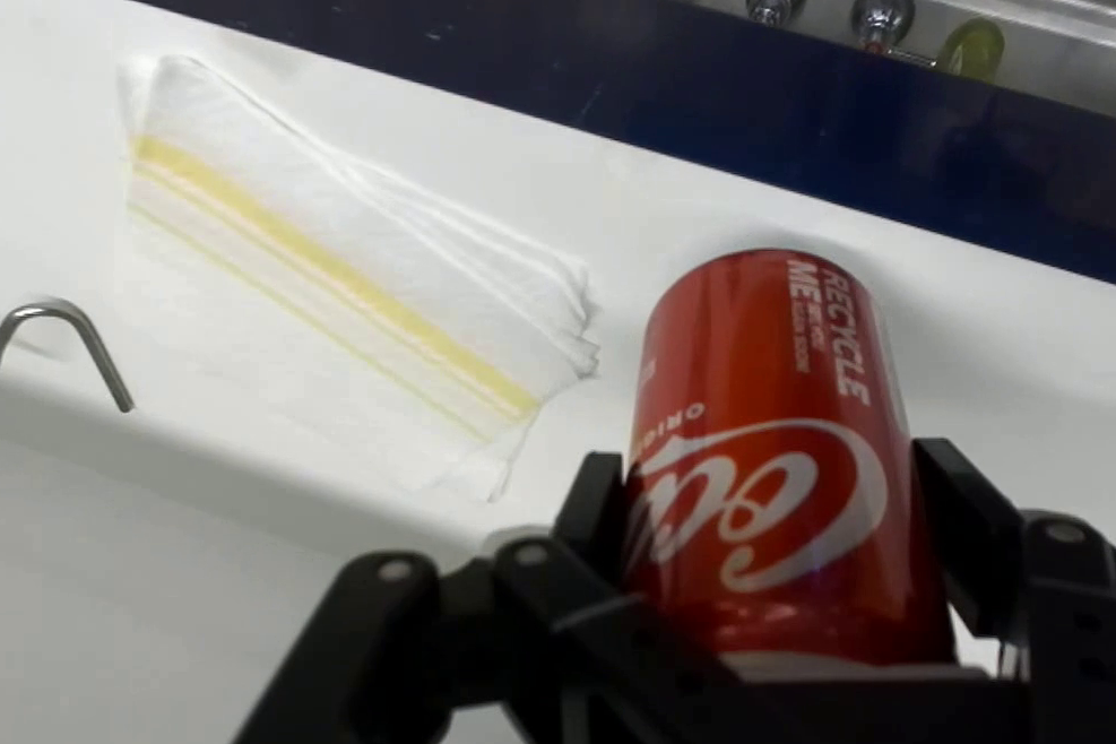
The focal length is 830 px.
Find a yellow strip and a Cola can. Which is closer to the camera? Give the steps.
Yellow strip: at (163, 154), depth ≈ 25.0 cm
Cola can: at (776, 544), depth ≈ 12.8 cm
Compare the depths: 12.8 < 25.0
Closer: Cola can
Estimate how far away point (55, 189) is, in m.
0.283
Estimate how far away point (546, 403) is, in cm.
29.1
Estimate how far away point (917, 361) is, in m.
0.224
